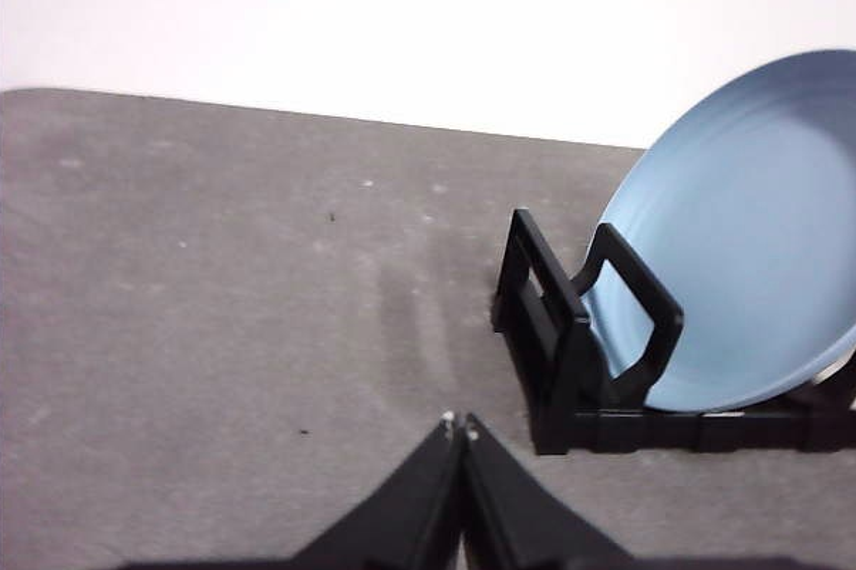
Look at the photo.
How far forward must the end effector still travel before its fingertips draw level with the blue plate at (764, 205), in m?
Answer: 0.229 metres
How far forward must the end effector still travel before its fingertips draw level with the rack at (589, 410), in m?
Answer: 0.161 metres
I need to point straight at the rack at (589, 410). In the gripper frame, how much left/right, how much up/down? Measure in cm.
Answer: right: 6.3 centimetres, down: 8.6 centimetres
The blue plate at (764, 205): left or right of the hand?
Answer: right
